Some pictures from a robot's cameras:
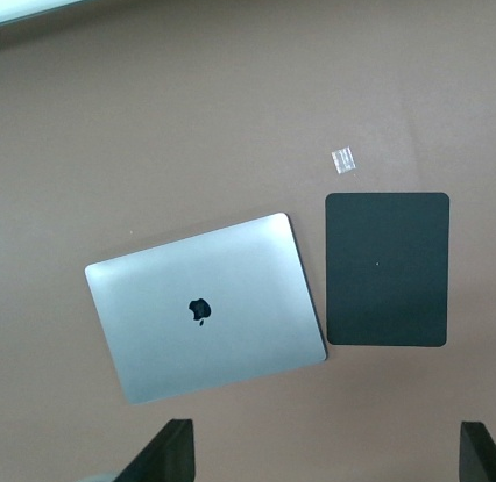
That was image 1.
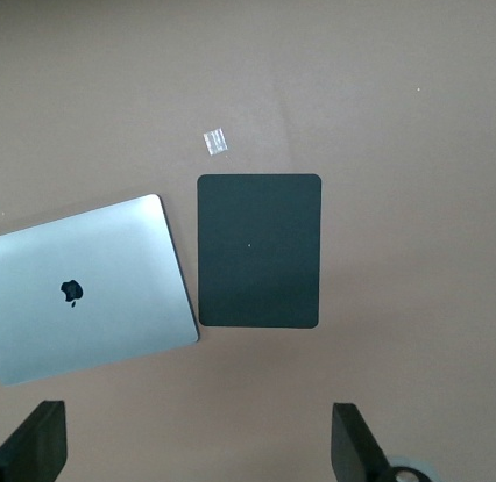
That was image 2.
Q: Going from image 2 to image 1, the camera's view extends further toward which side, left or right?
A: Left.
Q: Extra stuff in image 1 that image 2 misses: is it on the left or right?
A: Left.
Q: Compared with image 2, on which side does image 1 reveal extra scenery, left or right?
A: Left.
